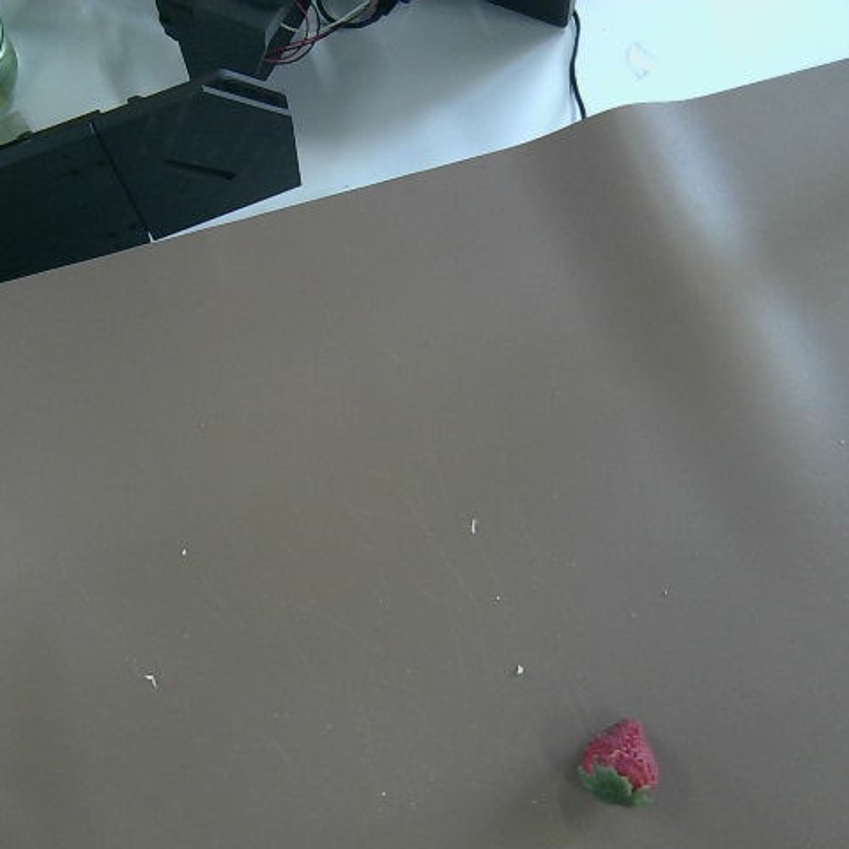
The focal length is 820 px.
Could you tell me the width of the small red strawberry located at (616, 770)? 1.3 in
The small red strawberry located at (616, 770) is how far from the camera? 13.8 in
